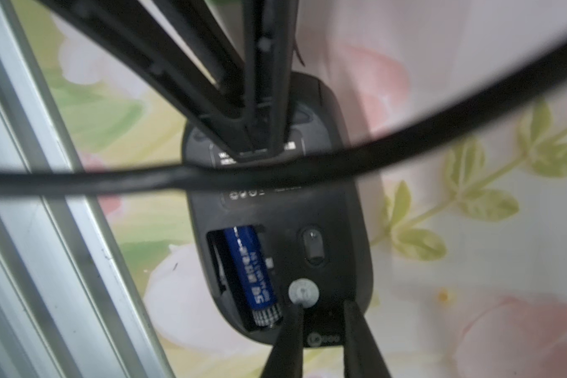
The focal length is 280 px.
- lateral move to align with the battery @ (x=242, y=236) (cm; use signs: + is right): -3
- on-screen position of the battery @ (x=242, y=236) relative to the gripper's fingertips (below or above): above
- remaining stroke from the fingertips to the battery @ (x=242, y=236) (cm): 1
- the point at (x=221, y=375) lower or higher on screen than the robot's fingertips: lower
